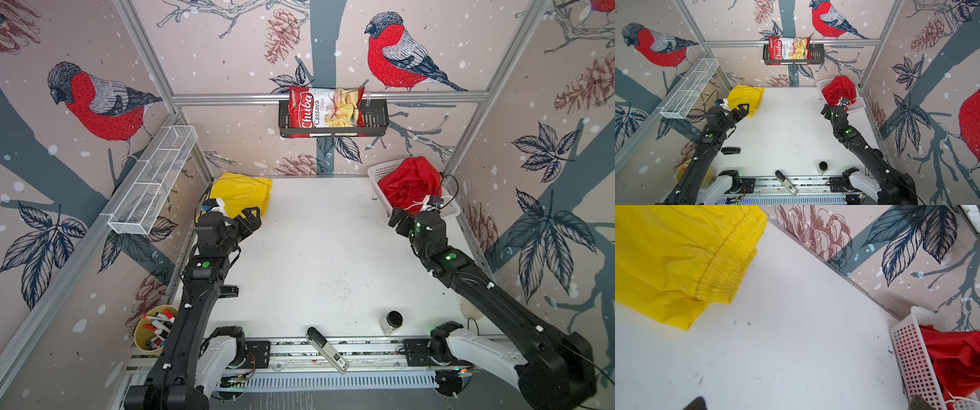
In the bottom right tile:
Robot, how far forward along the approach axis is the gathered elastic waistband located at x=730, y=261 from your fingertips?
10.7in ahead.

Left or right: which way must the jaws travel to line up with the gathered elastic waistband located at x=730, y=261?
Left, as far as I can tell.

